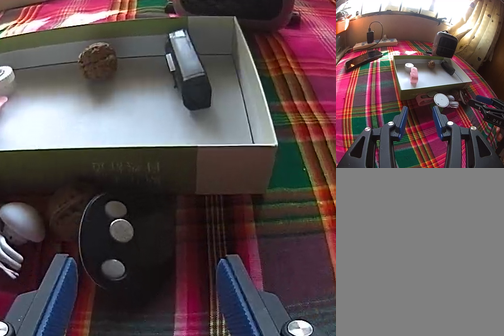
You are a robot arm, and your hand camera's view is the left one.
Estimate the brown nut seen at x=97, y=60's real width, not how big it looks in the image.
2.8 cm

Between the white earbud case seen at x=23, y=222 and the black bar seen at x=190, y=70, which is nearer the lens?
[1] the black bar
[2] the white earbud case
2

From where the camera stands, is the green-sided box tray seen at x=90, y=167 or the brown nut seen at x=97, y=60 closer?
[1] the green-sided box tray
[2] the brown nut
1

